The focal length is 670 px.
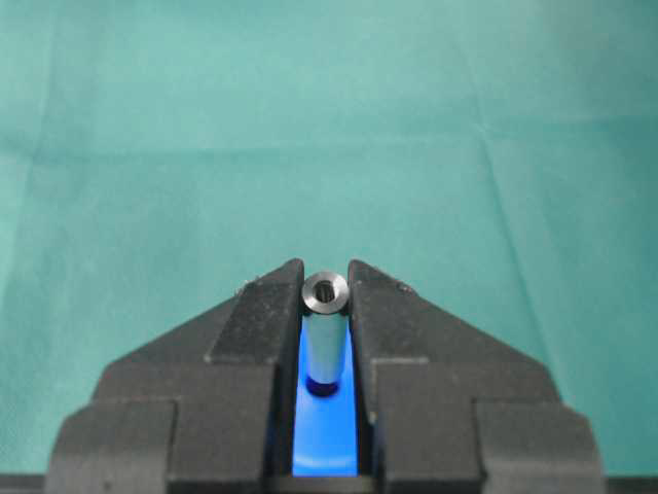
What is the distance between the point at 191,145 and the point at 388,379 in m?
0.287

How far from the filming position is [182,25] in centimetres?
41.1

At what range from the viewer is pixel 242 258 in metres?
0.322

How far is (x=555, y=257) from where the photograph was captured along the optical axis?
0.324 m

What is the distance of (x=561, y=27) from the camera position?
415mm

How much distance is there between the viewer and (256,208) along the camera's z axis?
33.8cm

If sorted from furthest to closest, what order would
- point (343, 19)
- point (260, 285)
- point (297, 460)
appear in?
1. point (343, 19)
2. point (297, 460)
3. point (260, 285)

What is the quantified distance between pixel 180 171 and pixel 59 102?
8.8 cm

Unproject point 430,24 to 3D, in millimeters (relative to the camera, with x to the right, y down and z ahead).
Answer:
(65, -144, 414)

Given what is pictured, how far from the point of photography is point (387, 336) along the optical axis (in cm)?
10.7

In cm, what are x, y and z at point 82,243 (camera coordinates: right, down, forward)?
(-11.8, -0.7, 32.4)

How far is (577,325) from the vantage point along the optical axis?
1.000 feet

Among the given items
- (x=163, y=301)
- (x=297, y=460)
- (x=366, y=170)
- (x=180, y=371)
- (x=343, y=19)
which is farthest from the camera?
(x=343, y=19)

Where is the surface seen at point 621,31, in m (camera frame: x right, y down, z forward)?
(0.184, -0.140, 0.414)

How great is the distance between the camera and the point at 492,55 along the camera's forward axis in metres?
0.400

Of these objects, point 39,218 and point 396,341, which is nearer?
point 396,341

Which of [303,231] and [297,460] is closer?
[297,460]

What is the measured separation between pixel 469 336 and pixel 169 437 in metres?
0.050

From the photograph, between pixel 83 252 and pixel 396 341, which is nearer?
pixel 396 341

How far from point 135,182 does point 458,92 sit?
0.187m

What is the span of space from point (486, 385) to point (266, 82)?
0.323 metres

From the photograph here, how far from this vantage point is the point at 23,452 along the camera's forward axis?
0.885 feet

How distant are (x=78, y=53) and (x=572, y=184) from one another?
291mm
